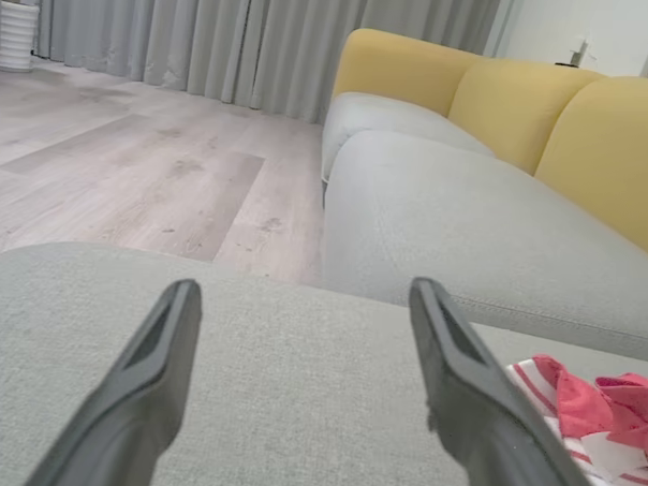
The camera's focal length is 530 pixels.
the spot at pixel [330, 37] observed depth ... 12 feet
greater camera distance (the spot at pixel [285, 227], the spot at pixel [202, 458]) ... The spot at pixel [285, 227]
nearest pick (the spot at pixel [315, 254], the spot at pixel [147, 172]) ... The spot at pixel [315, 254]
depth to the spot at pixel [560, 83] ... 6 feet
the spot at pixel [156, 148] distance from viewpoint ... 7 feet
straight-line distance the spot at pixel [330, 37] to the spot at pixel [315, 254] ... 8 feet
distance the spot at pixel [147, 172] to the spot at pixel [285, 227] ... 2 feet
